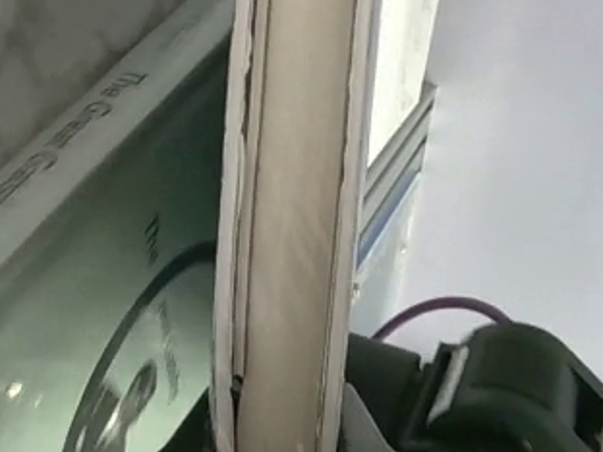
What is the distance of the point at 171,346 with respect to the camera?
0.660 feet

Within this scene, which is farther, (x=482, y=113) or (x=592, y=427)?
(x=482, y=113)

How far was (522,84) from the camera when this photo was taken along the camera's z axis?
1.906 ft

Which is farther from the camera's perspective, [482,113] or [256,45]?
[482,113]

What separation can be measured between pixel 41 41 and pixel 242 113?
6.2cm

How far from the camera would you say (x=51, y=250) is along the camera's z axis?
141 millimetres

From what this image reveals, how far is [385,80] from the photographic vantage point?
44.1 cm

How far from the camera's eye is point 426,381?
36.1 cm

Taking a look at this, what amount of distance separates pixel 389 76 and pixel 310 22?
1.116 ft

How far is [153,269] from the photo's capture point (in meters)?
0.18

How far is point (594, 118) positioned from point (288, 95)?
51.1cm

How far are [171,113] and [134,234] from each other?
1.14 inches

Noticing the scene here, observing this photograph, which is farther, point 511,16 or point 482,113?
point 482,113

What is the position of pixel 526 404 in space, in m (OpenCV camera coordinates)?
(0.095, 0.076, 0.315)

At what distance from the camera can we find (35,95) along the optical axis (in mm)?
157

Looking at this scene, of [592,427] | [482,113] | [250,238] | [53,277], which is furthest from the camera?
[482,113]

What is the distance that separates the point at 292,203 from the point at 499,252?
1.853ft

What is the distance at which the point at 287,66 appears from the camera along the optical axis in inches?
4.57

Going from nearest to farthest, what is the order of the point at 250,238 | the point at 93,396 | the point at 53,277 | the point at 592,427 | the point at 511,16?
1. the point at 250,238
2. the point at 53,277
3. the point at 93,396
4. the point at 592,427
5. the point at 511,16

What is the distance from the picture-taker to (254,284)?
0.12 metres

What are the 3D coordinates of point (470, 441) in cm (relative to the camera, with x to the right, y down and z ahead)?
(7.3, 9.3, 31.9)

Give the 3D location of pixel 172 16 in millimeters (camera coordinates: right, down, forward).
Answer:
(-33, -53, 198)

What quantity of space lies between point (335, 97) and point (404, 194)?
1.583 ft
